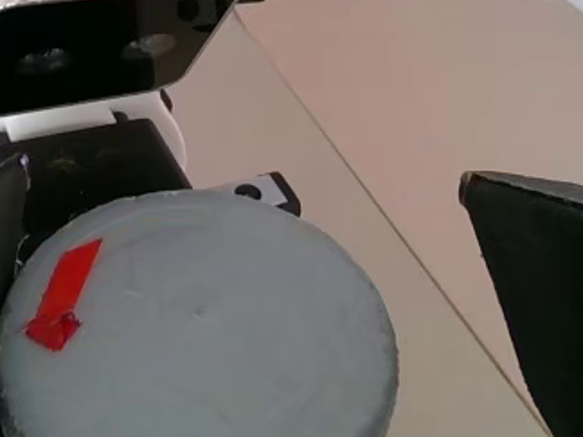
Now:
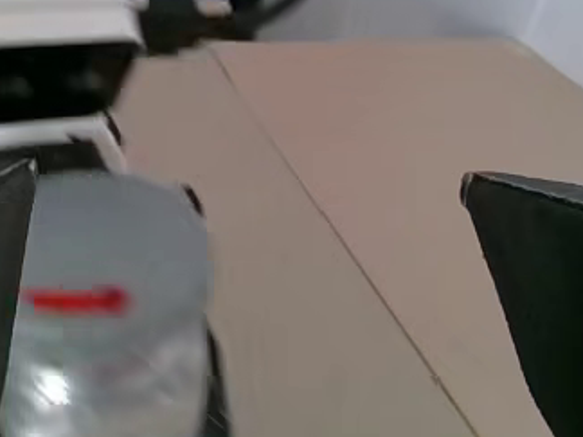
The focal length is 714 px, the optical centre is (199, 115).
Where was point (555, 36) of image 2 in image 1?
out of view
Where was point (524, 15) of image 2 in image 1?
out of view
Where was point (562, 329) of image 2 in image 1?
on the gripper
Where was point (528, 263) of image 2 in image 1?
on the gripper
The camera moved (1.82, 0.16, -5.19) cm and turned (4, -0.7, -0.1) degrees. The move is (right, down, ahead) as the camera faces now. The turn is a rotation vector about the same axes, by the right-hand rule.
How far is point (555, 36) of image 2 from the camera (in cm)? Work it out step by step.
In image 1: out of view, so can't triangulate
Depth by eye ≈ 82.2 cm
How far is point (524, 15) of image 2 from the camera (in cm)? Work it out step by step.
In image 1: out of view, so can't triangulate
Depth by eye ≈ 86.0 cm
